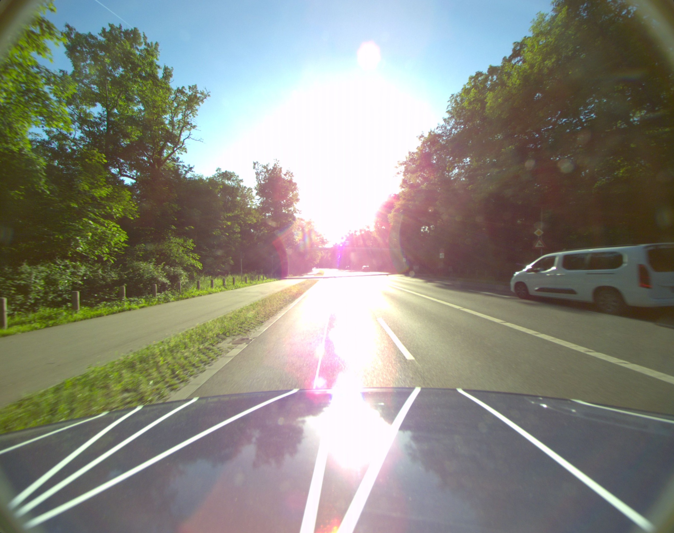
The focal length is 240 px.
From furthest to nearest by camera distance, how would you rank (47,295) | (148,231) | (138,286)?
(148,231) → (138,286) → (47,295)

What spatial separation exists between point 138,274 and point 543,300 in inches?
657

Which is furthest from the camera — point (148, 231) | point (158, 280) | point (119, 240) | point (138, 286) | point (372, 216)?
point (372, 216)

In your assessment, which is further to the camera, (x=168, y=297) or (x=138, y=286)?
(x=168, y=297)

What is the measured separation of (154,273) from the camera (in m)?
11.7

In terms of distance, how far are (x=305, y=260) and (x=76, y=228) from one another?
6416cm

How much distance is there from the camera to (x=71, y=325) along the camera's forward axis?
7086 millimetres

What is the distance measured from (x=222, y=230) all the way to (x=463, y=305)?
76.9ft

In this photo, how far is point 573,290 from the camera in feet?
23.5

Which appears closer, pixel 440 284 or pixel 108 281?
pixel 108 281

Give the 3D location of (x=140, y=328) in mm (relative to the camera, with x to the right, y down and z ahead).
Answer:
(-5708, 1717, 6812)

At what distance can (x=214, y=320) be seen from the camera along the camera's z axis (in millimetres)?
7858

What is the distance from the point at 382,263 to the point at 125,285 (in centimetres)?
6960

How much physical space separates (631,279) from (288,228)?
46835 mm

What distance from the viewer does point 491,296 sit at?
11.4m

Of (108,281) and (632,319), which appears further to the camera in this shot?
(108,281)

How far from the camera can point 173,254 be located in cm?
1482

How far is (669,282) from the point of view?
5.09 meters

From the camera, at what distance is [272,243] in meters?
50.8

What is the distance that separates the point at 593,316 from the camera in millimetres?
6728

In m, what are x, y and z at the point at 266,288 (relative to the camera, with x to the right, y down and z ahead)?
(-5.81, 1.56, 19.27)

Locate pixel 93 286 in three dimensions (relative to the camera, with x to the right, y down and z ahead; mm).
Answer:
(-9427, 658, 9111)

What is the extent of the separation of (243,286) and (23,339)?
1395 centimetres
